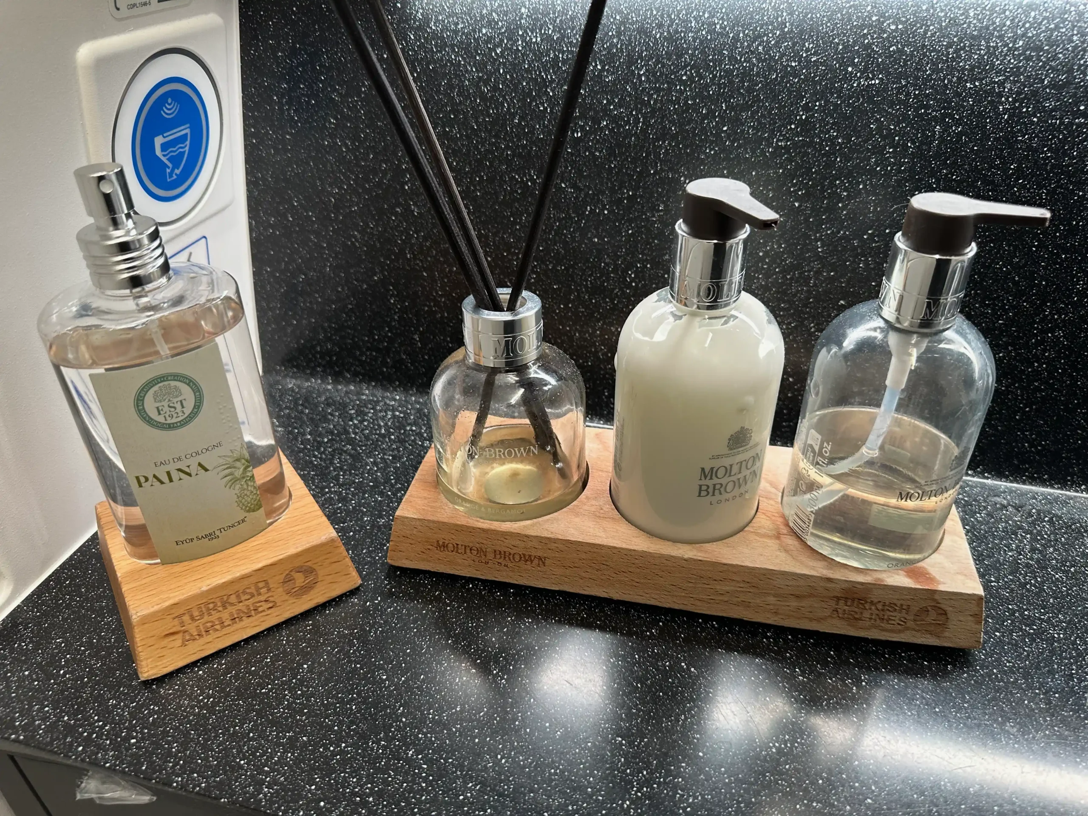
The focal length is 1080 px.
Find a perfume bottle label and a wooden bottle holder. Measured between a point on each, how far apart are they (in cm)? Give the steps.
Perfume bottle label: pixel (184, 454), depth ≈ 44.2 cm
Wooden bottle holder: pixel (698, 571), depth ≈ 46.4 cm
Difference across the image ≈ 21.9 cm
Depth difference = 46.4 - 44.2 = 2.2 cm
Distance = sqrt(difference across the image^2 + depth difference^2) = sqrt(21.9^2 + 2.2^2) = 22.0 cm
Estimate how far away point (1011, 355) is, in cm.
52.7
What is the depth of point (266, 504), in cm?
48.0
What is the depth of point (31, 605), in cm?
48.9
